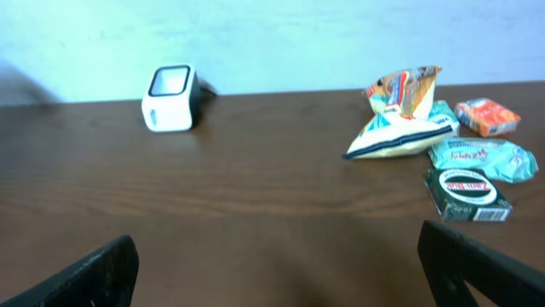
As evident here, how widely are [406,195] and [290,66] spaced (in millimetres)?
354

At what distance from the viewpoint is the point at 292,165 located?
0.405 metres

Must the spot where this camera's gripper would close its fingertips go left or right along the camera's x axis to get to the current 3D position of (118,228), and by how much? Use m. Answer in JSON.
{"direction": "left", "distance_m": 0.184}

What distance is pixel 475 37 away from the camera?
20.53 inches

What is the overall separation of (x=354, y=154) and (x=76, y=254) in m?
0.367

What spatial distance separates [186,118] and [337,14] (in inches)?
13.34

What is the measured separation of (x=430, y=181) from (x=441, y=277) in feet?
0.946

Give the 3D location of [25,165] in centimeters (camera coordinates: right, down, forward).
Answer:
(-41.6, 2.3, 46.5)

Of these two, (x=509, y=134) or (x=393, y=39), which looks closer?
(x=509, y=134)

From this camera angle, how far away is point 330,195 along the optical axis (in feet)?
1.149

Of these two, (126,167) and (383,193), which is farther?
(126,167)

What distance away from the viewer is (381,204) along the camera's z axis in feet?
1.087

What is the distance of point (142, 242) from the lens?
0.317 m

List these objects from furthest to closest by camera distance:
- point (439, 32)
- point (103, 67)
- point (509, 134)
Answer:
point (103, 67) → point (439, 32) → point (509, 134)

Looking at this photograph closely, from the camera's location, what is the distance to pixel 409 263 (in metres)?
0.267

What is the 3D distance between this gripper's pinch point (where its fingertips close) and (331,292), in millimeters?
192

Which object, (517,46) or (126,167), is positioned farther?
(517,46)

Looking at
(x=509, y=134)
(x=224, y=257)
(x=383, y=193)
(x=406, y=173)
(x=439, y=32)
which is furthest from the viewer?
(x=439, y=32)

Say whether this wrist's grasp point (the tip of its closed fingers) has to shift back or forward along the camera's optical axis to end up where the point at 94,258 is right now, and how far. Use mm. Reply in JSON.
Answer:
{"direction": "back", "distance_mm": 22}

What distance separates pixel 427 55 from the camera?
0.544m

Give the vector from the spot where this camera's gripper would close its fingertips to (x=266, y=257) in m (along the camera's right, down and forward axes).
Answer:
(-0.004, 0.074, 0.192)

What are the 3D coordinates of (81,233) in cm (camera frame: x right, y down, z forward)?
(-23.1, 9.9, 33.5)

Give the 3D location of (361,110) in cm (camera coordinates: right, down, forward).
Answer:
(17.2, -7.8, 51.9)

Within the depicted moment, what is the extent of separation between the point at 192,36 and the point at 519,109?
2.021 ft

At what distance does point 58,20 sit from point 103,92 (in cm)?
16.2

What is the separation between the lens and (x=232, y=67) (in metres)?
0.587

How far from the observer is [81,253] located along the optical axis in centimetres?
31.1
